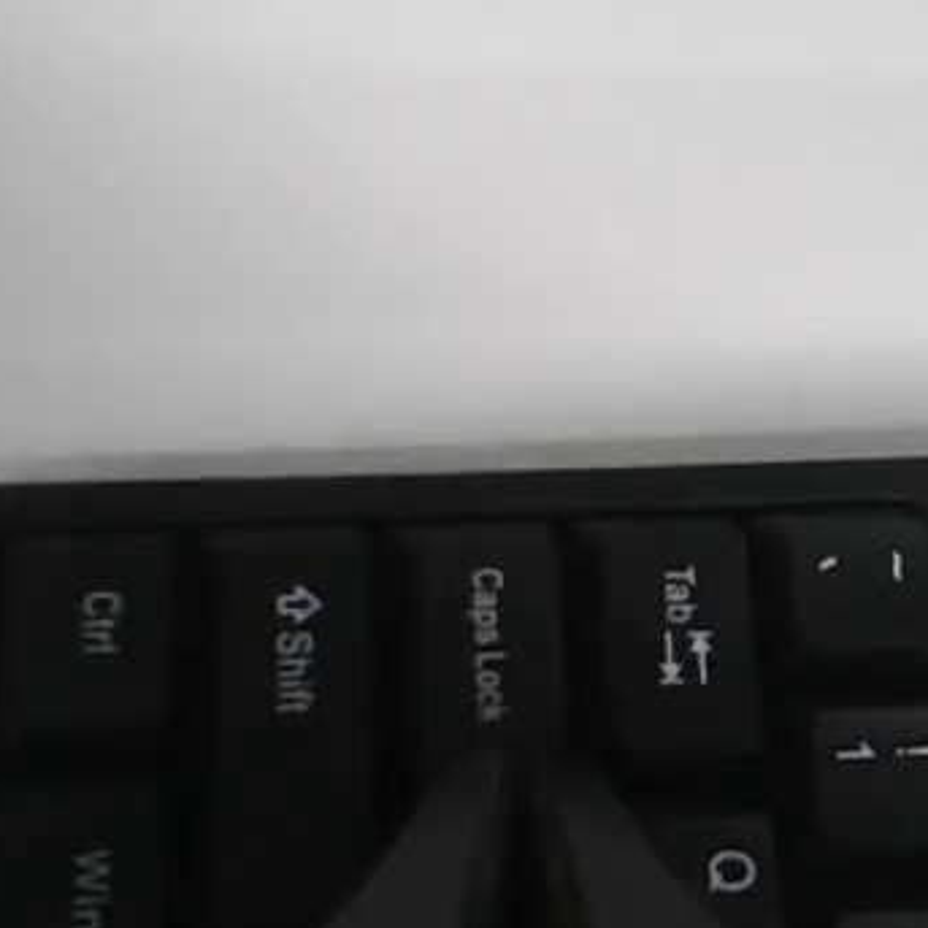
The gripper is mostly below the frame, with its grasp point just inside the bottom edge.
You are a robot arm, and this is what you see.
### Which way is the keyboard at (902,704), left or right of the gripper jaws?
right

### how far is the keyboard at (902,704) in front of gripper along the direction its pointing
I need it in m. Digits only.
0.016

